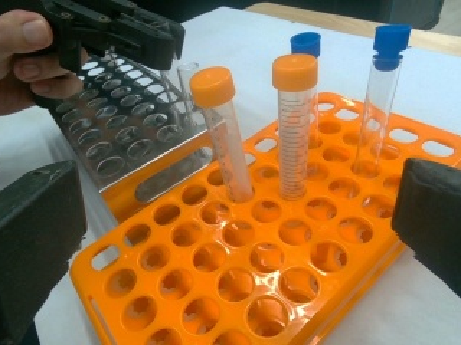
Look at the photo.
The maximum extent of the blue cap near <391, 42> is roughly 0.02 m.
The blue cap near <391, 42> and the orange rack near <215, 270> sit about 0.15 m from each other.
